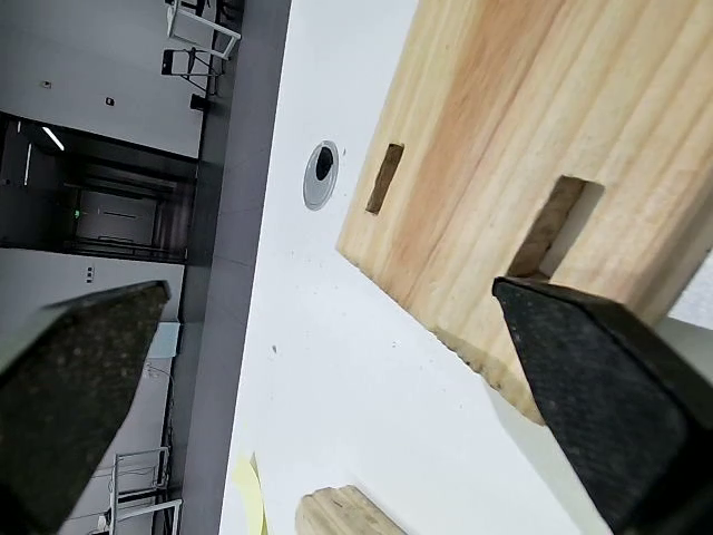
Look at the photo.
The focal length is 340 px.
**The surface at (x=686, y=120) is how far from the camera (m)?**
0.079m

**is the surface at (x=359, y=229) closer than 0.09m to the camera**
no

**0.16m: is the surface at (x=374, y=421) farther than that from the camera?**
yes

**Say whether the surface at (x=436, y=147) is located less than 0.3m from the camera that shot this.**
yes

